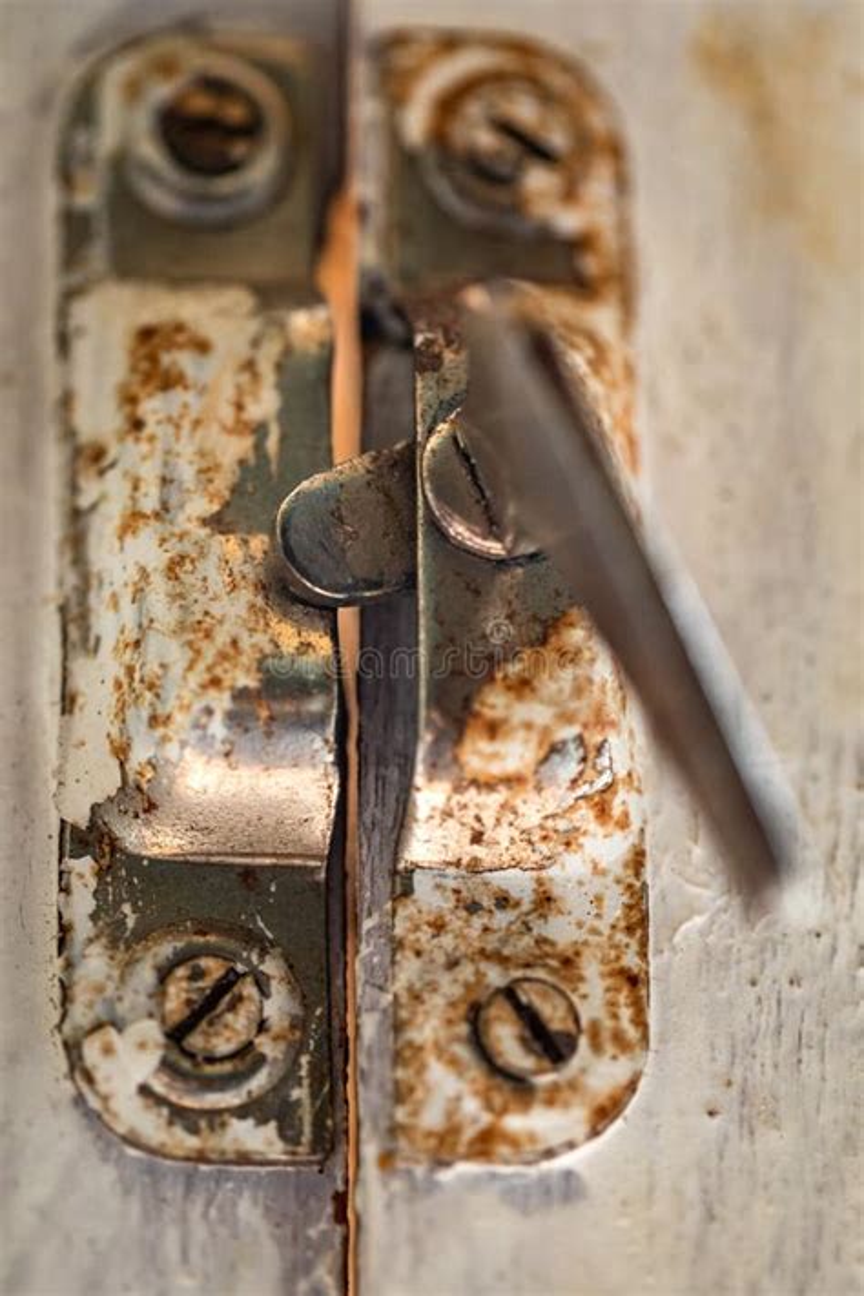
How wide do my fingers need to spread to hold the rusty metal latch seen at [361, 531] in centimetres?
Something like 3.3 centimeters.

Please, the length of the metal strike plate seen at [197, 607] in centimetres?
Best guess, 6.2 centimeters.

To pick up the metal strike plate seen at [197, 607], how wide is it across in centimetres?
1.4 centimeters

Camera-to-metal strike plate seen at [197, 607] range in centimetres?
About 12.1 centimeters from the camera.

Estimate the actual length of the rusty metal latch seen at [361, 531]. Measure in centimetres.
Best guess, 6.2 centimeters.

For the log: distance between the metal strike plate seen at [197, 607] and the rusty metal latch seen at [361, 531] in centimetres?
Somewhere around 1.0 centimeters.

